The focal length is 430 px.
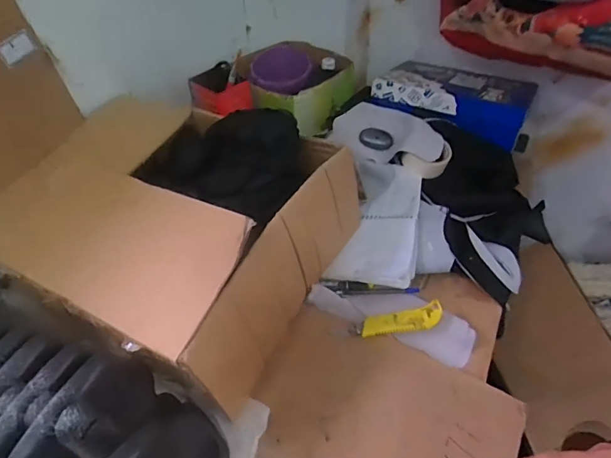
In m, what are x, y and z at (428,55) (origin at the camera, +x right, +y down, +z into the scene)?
(0.340, -0.481, 1.188)

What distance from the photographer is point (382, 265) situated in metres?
0.770

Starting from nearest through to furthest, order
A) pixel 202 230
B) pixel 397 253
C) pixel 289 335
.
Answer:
pixel 202 230 → pixel 289 335 → pixel 397 253

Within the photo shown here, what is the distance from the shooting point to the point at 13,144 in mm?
680

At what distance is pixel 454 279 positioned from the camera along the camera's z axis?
2.523 ft

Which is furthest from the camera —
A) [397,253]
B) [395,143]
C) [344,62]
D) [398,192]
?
[344,62]

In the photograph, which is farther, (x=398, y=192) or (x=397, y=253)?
(x=398, y=192)

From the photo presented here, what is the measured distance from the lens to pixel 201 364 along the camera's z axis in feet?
1.643

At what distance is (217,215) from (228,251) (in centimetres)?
6.2

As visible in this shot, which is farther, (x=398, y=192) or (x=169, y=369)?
(x=398, y=192)

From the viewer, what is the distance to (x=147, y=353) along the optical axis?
49.7 centimetres

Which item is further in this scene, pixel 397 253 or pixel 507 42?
pixel 507 42

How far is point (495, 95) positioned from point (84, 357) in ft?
3.313

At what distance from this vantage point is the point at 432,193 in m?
1.001

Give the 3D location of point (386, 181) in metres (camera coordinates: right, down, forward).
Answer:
(0.169, -0.099, 0.898)

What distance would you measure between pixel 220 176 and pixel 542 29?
73.6 cm

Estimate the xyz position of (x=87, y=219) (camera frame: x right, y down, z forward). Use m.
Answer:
(-0.323, -0.014, 0.635)

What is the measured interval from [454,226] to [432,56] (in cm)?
60.1

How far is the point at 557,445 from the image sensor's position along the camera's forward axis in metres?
1.001

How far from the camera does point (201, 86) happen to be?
3.135 feet

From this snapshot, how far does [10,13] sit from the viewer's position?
708 mm

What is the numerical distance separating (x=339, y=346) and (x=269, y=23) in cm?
100.6

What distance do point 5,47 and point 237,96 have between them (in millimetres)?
418
